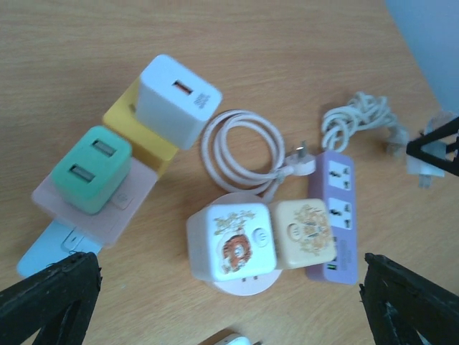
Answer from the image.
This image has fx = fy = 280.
- Does the purple power strip need to be pushed right or left to be horizontally centred in the photo?
- Left
- Is the white adapter at <177, 102> too wide for the robot's fingers, which open to 10 centimeters?
- No
- If the white adapter at <177, 102> stays put, does the purple power strip need a nudge closer to the camera or farther from the camera to meet it?
- Closer
- In this image, would the white adapter at <177, 102> be right or left of the purple power strip?
- Left
- In the wrist camera image, does the white adapter at <177, 102> need to be moved right or left to be at the green adapter at <88, 175>?
- Left
- Using the yellow block at <152, 150> as the baseline, is the purple power strip farther from the camera or closer to it?
- Farther
